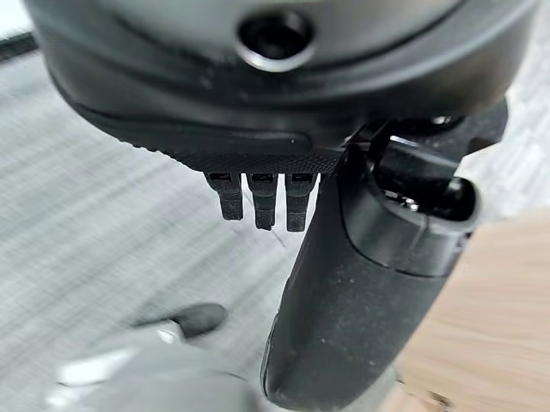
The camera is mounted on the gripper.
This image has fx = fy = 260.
What's the 3D distance the spot at pixel column 22, row 200 to the spot at pixel column 309, row 160? (in mm) Reply in plain English.
About 627 millimeters, straight-line.
The spot at pixel column 309, row 160 is how far from the camera? (in mm) Reply in plain English.
Around 80 millimeters.
From the camera's point of view, which is nearer: the spot at pixel column 67, row 348 or the spot at pixel column 265, row 390? Reply in plain English.
It's the spot at pixel column 265, row 390.
